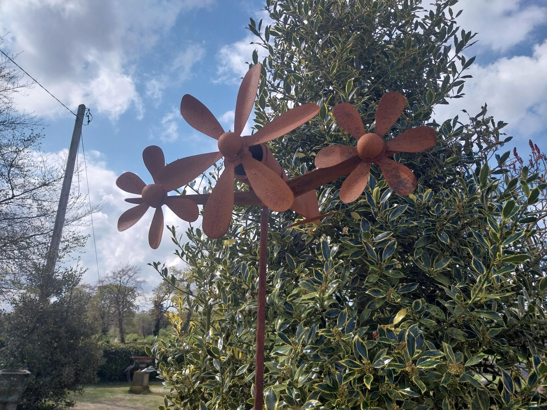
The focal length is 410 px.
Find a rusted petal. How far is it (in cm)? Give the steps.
Position in the image: (220, 204)
Edges: (212, 237), (230, 161)
Size in the image = sqrt((230 - 212)^2 + (237 - 161)^2) = 78 px
Actual size ≈ 20.4 cm
Depth = focal length * actual size / size in the image = 410 * 20.4 / 78 = 107.2 cm
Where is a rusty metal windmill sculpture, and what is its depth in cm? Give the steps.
Position in the image: (376, 147)
Edges: (317, 166), (426, 126)
Size in the image = sqrt((426 - 317)^2 + (166 - 126)^2) = 116 px
Actual size ≈ 30.5 cm
Depth = focal length * actual size / size in the image = 410 * 30.5 / 116 = 107.8 cm
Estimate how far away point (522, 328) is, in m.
1.340
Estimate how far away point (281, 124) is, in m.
1.074
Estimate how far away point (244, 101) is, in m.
1.143
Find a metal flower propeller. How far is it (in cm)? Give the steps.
Position in the image: (234, 156)
Edges: (202, 226), (261, 65)
Size in the image = sqrt((261 - 202)^2 + (226 - 65)^2) = 171 px
Actual size ≈ 45.2 cm
Depth = focal length * actual size / size in the image = 410 * 45.2 / 171 = 108.4 cm
